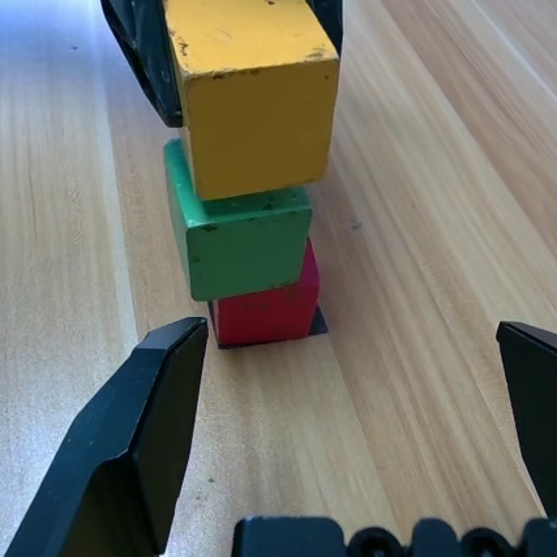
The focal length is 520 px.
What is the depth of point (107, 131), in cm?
28.2
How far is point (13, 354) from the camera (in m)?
0.202
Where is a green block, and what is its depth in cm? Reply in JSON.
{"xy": [243, 244], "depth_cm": 16.3}
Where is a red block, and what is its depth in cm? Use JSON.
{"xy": [269, 316], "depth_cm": 20.6}
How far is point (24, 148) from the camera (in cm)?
26.6
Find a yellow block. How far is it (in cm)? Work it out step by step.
Position in the image: (257, 61)
Edges: (181, 100), (337, 79)
Size in pixels = √((337 − 181)² + (100 − 79)²) = 157 px
True size ≈ 3.8 cm
Distance = focal length × true size ÷ size in pixels = 520 × 3.8 ÷ 157 = 12.6 cm
